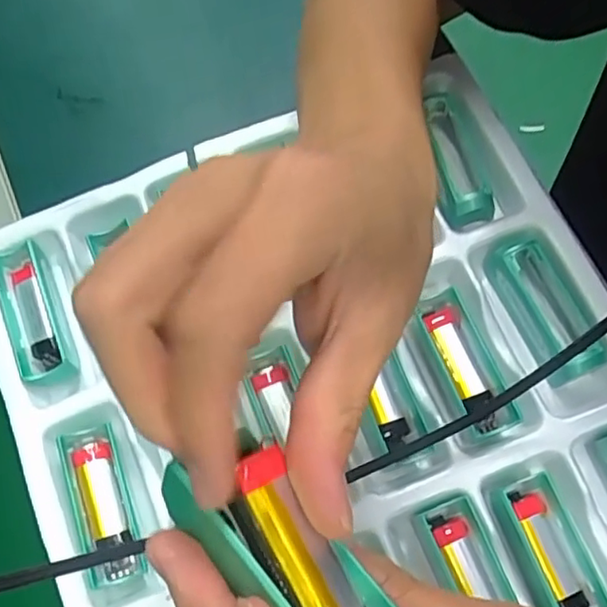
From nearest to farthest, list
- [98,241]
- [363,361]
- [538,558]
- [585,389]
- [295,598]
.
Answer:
[295,598]
[363,361]
[538,558]
[585,389]
[98,241]

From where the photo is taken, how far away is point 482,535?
0.961 ft

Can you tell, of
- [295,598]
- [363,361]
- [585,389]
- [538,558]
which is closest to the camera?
[295,598]

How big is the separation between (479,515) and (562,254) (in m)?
0.145

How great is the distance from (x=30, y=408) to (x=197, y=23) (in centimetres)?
33.1

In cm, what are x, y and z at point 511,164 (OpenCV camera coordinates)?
(11.6, -7.7, 35.6)

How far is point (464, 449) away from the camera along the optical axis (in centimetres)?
30.9

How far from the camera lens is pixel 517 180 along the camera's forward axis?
353 mm

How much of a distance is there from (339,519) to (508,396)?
160 millimetres

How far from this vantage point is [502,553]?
28.9 cm

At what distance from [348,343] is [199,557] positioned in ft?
0.224

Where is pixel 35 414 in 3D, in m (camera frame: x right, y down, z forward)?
(-0.143, 0.059, 0.328)

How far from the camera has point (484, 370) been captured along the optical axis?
1.040 ft

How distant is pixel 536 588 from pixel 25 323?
0.982 feet

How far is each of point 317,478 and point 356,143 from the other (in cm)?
12.0

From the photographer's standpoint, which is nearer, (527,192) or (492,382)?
(492,382)

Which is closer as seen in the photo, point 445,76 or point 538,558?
point 538,558

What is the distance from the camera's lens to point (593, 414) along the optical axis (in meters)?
0.306

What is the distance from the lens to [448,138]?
0.383 m

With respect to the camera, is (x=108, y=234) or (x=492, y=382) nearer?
(x=492, y=382)

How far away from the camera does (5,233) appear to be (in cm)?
35.9

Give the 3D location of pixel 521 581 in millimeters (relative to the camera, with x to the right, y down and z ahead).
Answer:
(103, 131, 285)

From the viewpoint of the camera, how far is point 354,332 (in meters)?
0.166
